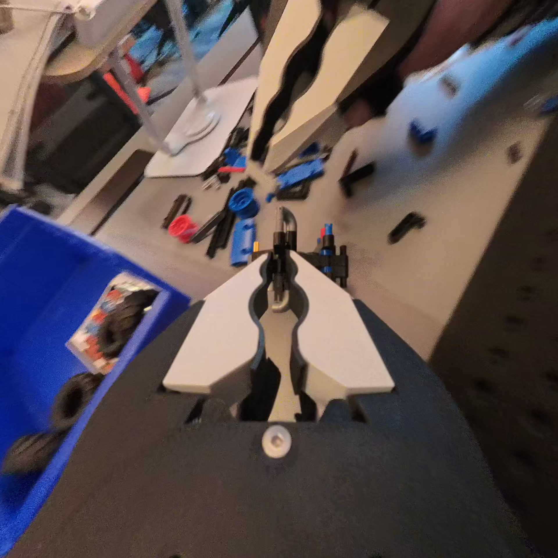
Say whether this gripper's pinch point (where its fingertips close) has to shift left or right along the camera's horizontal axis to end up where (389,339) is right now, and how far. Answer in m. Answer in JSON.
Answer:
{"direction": "right", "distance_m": 0.036}

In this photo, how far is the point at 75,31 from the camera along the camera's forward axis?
0.235m

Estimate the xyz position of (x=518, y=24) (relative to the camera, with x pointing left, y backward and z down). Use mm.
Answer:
(-176, -172, -187)

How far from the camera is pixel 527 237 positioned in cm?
15.4

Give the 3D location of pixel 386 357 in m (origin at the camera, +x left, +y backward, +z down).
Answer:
(-0.033, -0.072, 0.024)

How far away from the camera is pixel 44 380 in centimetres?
29.0

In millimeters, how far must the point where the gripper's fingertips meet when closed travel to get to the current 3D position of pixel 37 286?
403

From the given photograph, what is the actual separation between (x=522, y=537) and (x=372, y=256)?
18.4cm

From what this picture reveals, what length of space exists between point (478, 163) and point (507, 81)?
0.353 ft

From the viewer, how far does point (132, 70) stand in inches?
117.99

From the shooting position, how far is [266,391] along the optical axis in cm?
19.0

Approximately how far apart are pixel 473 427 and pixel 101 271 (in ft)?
1.444

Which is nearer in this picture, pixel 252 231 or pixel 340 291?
pixel 340 291

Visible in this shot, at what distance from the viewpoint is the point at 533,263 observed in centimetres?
14.7

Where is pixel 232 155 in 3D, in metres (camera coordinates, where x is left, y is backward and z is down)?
(0.066, -0.332, -0.175)

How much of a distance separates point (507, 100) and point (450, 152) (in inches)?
2.90

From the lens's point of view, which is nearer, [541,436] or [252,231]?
[541,436]

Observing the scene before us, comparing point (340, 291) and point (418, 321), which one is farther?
point (418, 321)

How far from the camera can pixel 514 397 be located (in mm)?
125

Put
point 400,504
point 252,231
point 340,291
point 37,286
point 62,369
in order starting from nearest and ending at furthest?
1. point 400,504
2. point 340,291
3. point 252,231
4. point 62,369
5. point 37,286

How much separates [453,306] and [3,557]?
36.0 centimetres

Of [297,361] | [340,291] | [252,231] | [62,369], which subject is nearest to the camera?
[297,361]

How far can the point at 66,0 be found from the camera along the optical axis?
8.89 inches

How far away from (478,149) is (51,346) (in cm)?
54.0

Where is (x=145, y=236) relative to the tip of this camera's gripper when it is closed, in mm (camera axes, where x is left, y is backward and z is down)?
(199, -197, -48)

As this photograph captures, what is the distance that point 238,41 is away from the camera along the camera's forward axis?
539mm

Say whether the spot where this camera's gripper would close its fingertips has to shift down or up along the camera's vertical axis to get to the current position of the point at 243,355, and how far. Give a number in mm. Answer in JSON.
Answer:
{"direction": "down", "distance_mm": 39}
